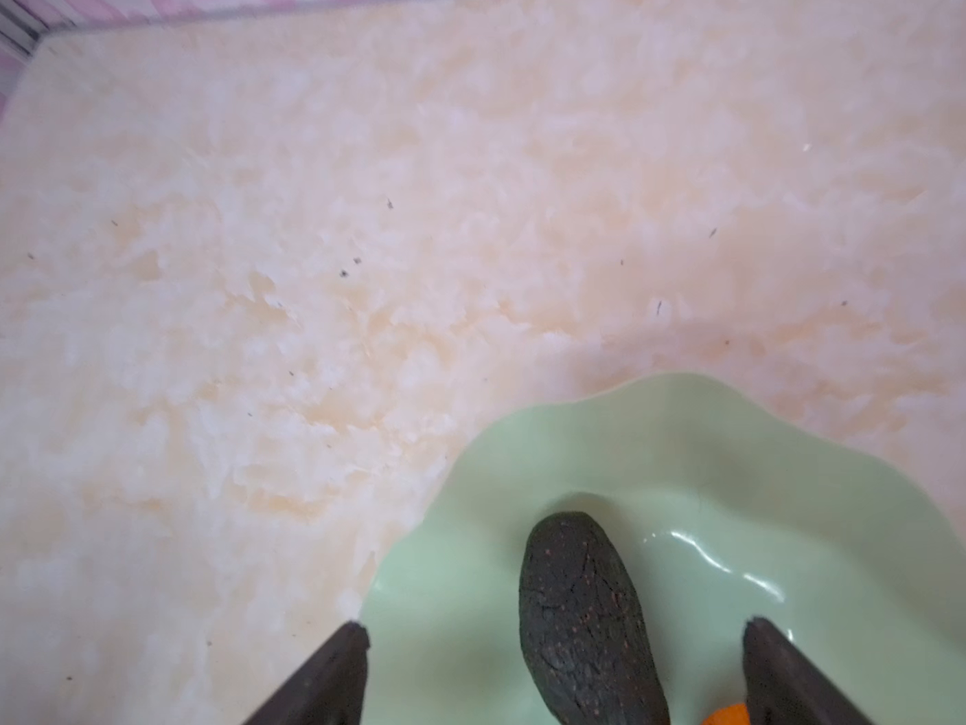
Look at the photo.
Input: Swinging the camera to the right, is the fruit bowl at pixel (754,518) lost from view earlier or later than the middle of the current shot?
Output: Later.
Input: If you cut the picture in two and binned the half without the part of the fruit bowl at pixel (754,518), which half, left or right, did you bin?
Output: Left.
